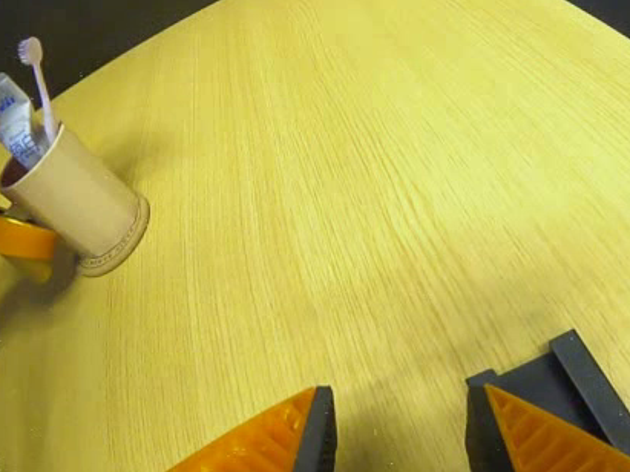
From the camera, how far is pixel [68, 414]? Roughly is fine. Approximately 11 inches
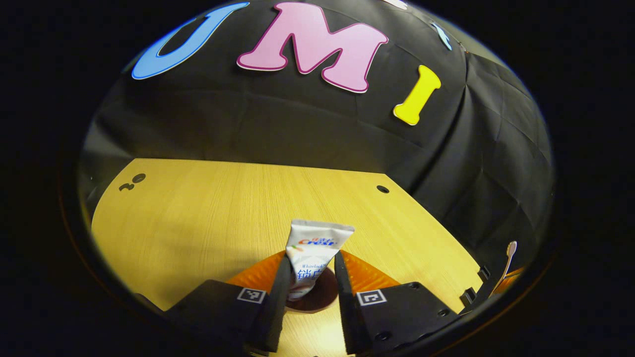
From the camera, how far is the toothpaste at [311, 255]? Roughly is fine. Approximately 5 inches
